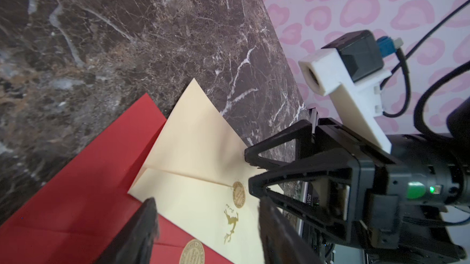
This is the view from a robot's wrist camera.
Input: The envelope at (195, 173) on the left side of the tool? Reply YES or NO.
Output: YES
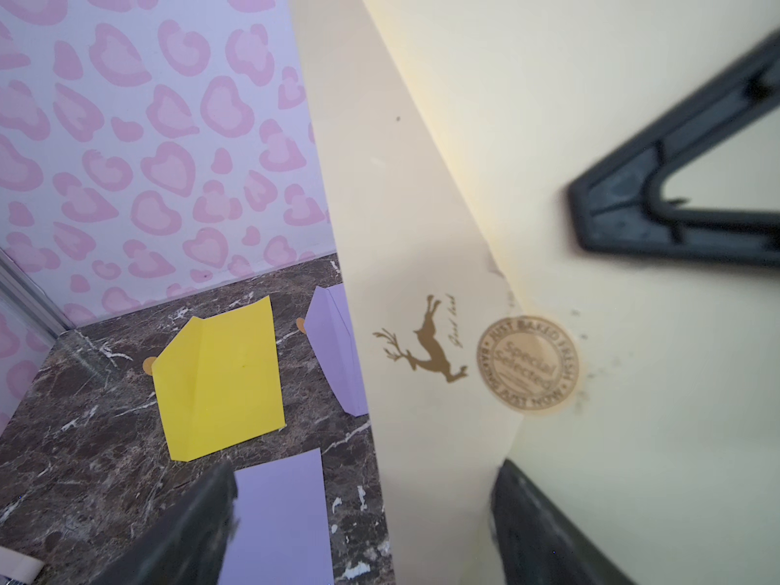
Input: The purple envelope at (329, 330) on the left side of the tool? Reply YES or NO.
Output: YES
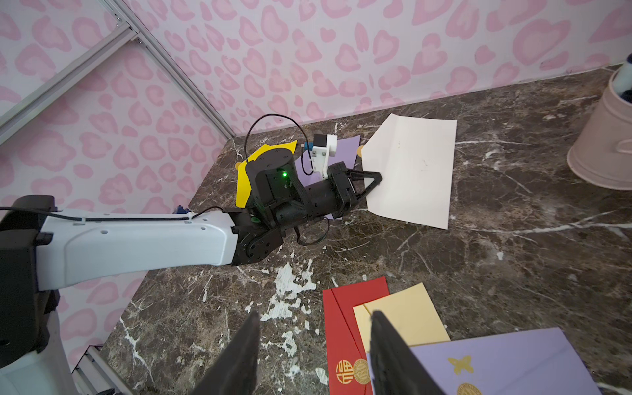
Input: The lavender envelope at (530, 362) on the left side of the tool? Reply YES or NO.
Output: NO
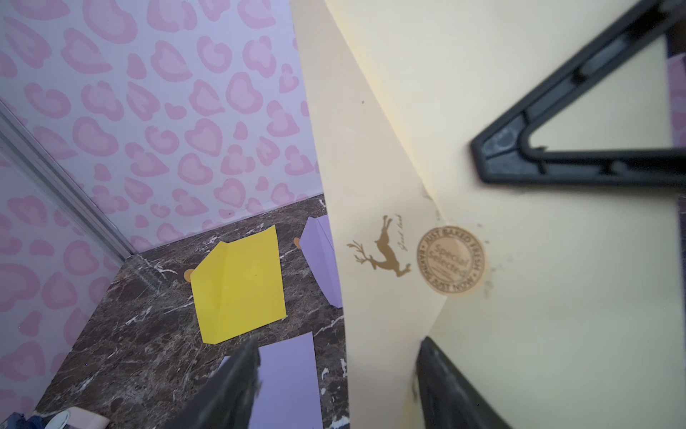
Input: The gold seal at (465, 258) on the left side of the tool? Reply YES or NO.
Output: NO
